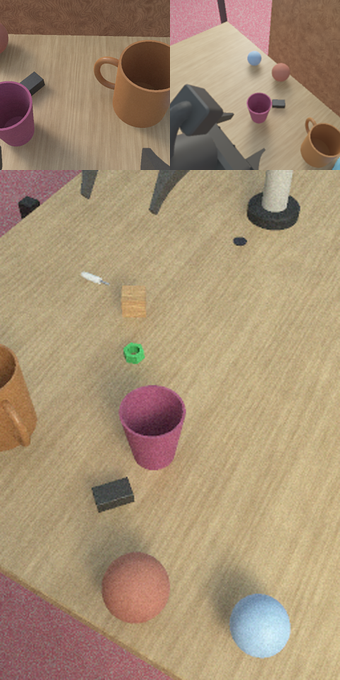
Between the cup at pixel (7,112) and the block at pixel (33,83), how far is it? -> around 6.5 cm
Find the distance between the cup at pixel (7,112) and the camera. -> around 40.0 cm
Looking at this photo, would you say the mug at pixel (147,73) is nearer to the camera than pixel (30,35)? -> yes
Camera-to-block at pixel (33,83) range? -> around 43.3 cm
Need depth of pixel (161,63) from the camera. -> around 39.5 cm
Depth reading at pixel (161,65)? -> around 39.9 cm
